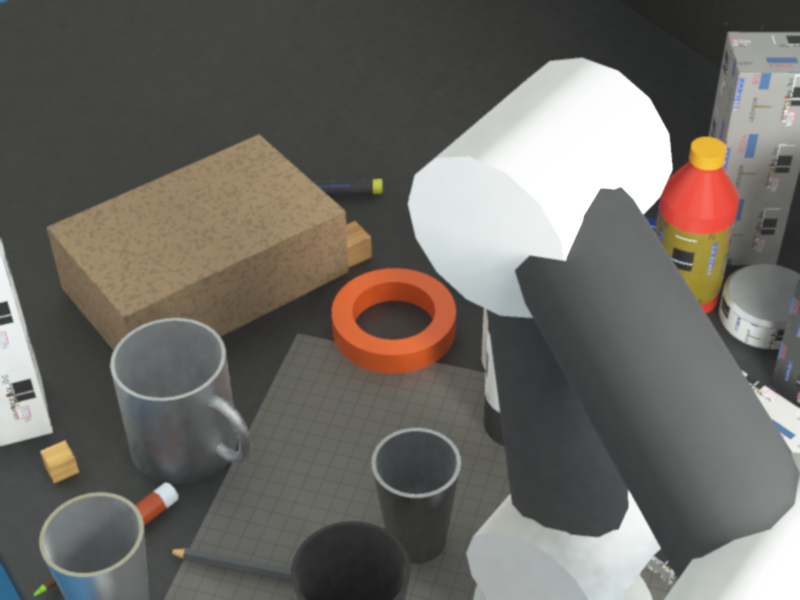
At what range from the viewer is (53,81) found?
1.54 m

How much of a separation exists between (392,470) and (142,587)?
0.681 feet

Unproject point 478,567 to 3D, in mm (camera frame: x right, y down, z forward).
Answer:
(53, 182, 913)

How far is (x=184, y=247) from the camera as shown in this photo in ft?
3.97

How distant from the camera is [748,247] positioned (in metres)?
1.28

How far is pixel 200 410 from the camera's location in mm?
1062

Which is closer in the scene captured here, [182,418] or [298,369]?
[182,418]

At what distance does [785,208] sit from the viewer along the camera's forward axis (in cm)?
124.9

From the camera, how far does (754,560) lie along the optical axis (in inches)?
23.40

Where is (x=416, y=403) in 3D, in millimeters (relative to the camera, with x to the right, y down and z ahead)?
(14, 91, 1174)

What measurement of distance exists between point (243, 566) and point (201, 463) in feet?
0.34

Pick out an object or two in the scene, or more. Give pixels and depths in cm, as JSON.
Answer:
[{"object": "box", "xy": [759, 137], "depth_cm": 119.3}, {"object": "can", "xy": [758, 304], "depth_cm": 121.0}]

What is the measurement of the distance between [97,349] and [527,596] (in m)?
0.52

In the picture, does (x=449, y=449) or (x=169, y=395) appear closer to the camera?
(x=449, y=449)

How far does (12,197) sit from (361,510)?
1.804 feet

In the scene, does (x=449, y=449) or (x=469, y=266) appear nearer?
(x=469, y=266)

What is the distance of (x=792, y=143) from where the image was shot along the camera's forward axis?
1197 millimetres

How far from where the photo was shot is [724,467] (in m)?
0.62
